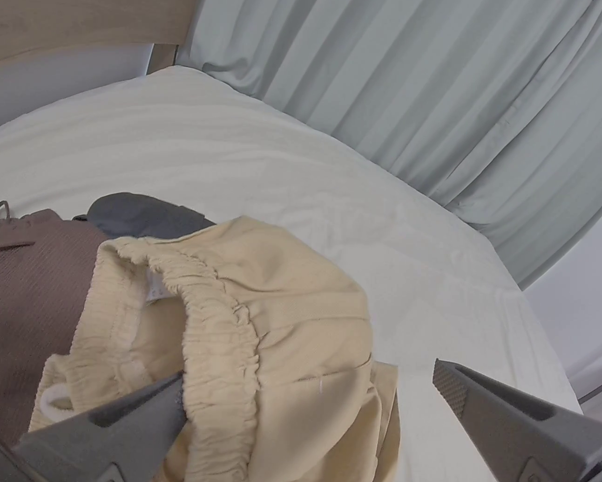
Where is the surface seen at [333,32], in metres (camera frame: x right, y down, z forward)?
(0.115, -0.818, 0.763)

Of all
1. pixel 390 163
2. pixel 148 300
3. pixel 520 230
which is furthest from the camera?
pixel 520 230

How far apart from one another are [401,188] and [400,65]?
0.524 metres

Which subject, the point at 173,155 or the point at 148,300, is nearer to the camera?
the point at 148,300

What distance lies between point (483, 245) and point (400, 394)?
4.105ft

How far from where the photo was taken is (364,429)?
12.6 centimetres

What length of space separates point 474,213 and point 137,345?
1556 mm

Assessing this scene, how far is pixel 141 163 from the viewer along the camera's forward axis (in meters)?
0.320

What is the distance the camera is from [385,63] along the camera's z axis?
2.684 feet

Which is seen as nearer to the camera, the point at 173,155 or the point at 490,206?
the point at 173,155

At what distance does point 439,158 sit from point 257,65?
958mm

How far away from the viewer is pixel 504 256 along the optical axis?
139.3 centimetres

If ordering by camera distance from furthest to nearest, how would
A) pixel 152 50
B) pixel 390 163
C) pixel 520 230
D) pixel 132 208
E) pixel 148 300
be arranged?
pixel 520 230, pixel 390 163, pixel 152 50, pixel 132 208, pixel 148 300

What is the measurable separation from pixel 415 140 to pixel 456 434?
3.676ft

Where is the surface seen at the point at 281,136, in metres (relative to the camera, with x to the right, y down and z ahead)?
(-0.060, -0.309, 0.688)

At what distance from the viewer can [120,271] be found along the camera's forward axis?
154mm

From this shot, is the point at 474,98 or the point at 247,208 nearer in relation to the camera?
the point at 247,208

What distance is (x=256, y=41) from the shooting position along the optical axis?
765mm

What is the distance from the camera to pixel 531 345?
0.564 meters

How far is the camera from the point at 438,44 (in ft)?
2.350

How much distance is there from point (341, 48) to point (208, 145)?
2.404 ft

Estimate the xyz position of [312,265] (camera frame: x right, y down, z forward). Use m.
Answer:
(0.007, 0.015, 0.147)

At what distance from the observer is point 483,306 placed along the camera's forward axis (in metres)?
0.562
